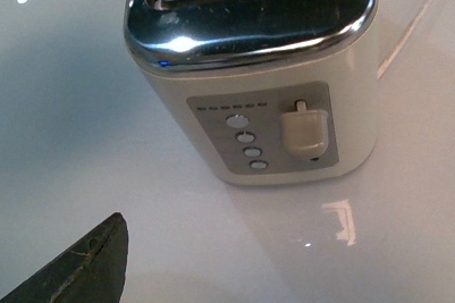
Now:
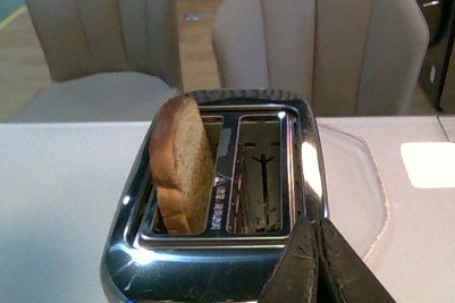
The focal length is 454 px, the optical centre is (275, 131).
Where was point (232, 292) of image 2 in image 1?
[267, 37]
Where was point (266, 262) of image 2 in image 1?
[302, 3]
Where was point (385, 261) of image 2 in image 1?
[439, 20]
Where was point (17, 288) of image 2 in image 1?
[71, 93]
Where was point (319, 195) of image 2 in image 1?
out of view
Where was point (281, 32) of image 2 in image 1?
out of view
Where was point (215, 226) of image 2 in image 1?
out of view
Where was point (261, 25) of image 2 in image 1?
out of view
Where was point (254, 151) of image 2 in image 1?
out of view
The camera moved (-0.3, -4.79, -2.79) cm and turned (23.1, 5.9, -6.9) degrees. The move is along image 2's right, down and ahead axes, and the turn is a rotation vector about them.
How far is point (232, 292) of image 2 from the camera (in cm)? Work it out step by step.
Match in image 1: (267, 37)
Lens distortion: small
With the camera's turn undone = (267, 37) rotated by (-23.1, -5.9, 6.9) degrees = (220, 219)
Disparity in y = 219 − 292 = -73 px
Pixels from centre = 219 − 131 = 88 px
Depth = (focal length × move down − pixels from centre × move ahead) / disparity = (454 × (-4.79) − 88 × (-2.79)) / (-73) = (-2174.66 − (-245.52)) / (-73) = -1929.14 / (-73) = 26.4 cm
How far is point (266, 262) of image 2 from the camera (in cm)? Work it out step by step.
Match in image 1: (302, 3)
Lens distortion: small
With the camera's turn undone = (302, 3) rotated by (-23.1, -5.9, 6.9) degrees = (258, 191)
Disparity in y = 191 − 262 = -71 px
Pixels from centre = 191 − 131 = 60 px
Depth = (focal length × move down − pixels from centre × move ahead) / disparity = (454 × (-4.79) − 60 × (-2.79)) / (-71) = (-2174.66 − (-167.4)) / (-71) = -2007.26 / (-71) = 28.3 cm
